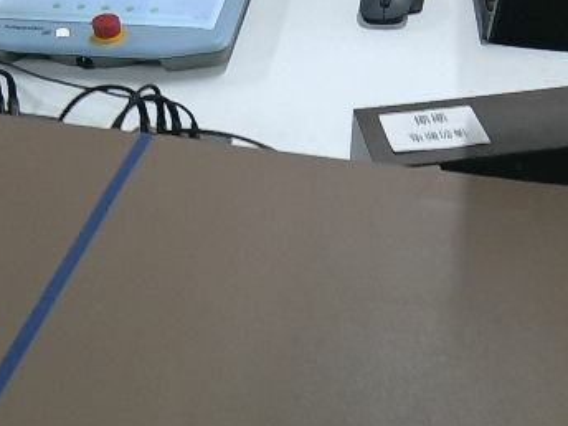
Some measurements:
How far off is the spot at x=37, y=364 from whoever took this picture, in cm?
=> 42.4 cm.
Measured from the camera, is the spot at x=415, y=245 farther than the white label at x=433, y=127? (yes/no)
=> No.
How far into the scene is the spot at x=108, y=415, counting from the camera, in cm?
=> 40.0 cm.
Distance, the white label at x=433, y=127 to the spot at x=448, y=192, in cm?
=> 10.5 cm.
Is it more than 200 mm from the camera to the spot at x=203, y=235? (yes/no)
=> Yes.
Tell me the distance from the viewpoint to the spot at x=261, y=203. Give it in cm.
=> 51.2 cm.
